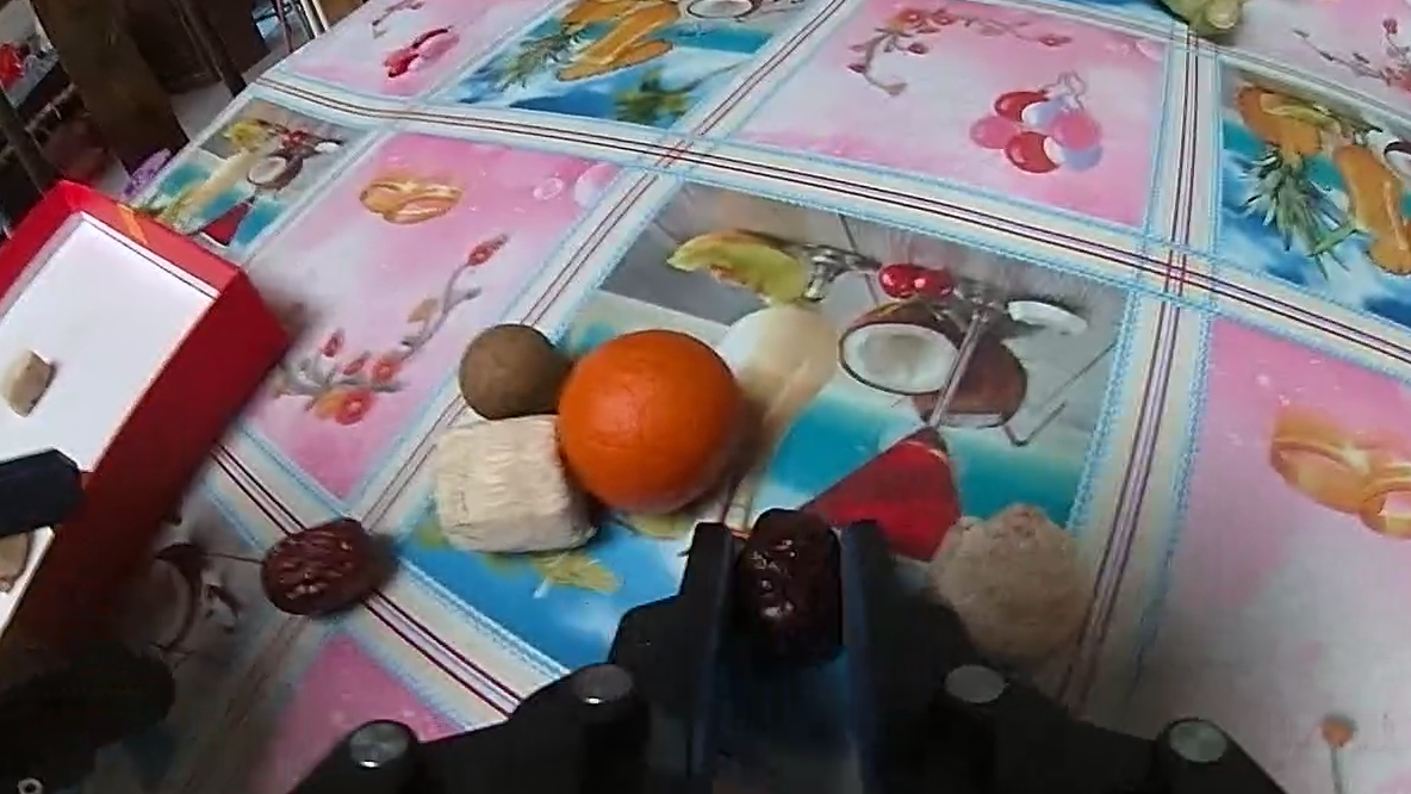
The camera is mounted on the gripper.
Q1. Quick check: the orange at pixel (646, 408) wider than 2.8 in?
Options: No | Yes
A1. No

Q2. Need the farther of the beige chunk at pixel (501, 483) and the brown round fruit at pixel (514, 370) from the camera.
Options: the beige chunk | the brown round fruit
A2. the brown round fruit

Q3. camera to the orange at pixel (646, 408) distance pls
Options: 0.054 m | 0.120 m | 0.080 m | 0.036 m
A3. 0.120 m

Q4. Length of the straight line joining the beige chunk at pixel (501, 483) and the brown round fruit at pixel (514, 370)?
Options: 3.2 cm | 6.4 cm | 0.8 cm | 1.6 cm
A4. 3.2 cm

